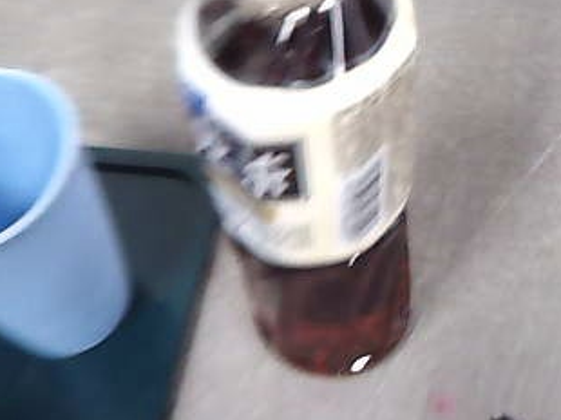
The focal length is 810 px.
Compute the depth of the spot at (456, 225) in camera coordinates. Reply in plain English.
Around 0.367 m.
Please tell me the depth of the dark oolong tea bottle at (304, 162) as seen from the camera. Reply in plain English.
Depth: 0.208 m.
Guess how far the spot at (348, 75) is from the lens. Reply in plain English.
That's 0.194 m.
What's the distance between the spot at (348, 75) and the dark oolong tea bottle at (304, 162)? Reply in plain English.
It comes to 0.026 m.
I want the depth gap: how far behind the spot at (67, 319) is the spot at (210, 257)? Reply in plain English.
That's about 0.054 m.
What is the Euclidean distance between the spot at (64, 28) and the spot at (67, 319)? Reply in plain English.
They're about 0.212 m apart.
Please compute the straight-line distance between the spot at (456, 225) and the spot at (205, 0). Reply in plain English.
Roughly 0.197 m in a straight line.
